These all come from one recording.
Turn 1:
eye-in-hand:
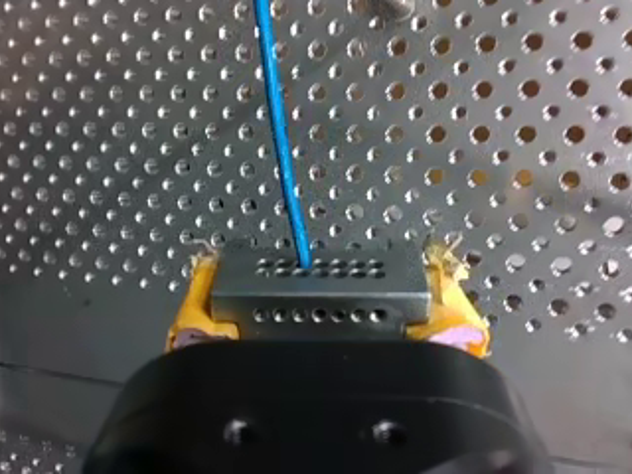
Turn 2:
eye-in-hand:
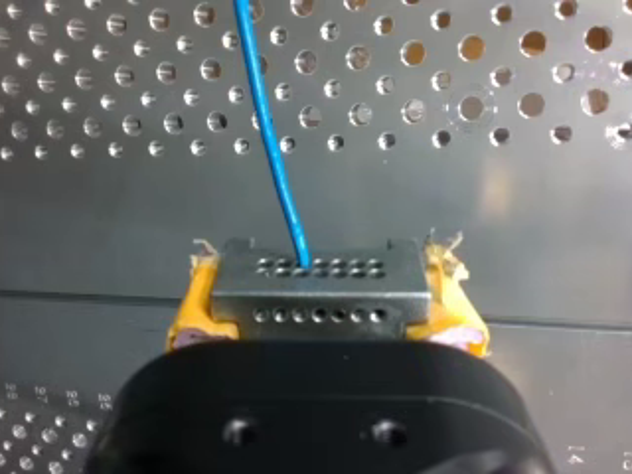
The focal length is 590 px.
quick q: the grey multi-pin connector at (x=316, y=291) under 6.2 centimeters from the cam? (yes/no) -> no
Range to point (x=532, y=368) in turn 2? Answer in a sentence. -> The camera sees point (x=532, y=368) in turn 2 at a depth of 22.5 centimeters.
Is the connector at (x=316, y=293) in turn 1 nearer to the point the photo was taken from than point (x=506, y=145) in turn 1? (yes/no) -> yes
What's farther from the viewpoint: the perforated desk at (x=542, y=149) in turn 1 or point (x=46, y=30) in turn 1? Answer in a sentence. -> Checking the perforated desk at (x=542, y=149) in turn 1 against point (x=46, y=30) in turn 1, the farther from the camera turns out to be point (x=46, y=30) in turn 1.
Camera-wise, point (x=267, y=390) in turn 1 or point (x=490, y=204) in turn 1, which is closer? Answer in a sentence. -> Between point (x=267, y=390) in turn 1 and point (x=490, y=204) in turn 1, the one that comes first in depth is point (x=267, y=390) in turn 1.
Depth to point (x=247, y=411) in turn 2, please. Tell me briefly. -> Point (x=247, y=411) in turn 2 is at a depth of 7.7 centimeters.
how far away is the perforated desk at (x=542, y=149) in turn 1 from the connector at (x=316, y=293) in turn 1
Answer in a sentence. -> The 3D distance between the connector at (x=316, y=293) in turn 1 and the perforated desk at (x=542, y=149) in turn 1 comes to 18.7 centimeters.
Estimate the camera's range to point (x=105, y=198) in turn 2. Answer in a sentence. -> The range from the camera to point (x=105, y=198) in turn 2 is 26.5 centimeters.
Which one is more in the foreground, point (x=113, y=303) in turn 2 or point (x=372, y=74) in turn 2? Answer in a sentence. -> Looking at point (x=113, y=303) in turn 2 and point (x=372, y=74) in turn 2, what sits nearer the lens is point (x=372, y=74) in turn 2.
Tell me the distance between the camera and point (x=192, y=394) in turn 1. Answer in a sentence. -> Looking through the camera, point (x=192, y=394) in turn 1 is about 8.0 centimeters away.
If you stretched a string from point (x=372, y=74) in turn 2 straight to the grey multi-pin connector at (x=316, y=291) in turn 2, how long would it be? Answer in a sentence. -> The distance separating point (x=372, y=74) in turn 2 and the grey multi-pin connector at (x=316, y=291) in turn 2 is roughly 12.0 centimeters.
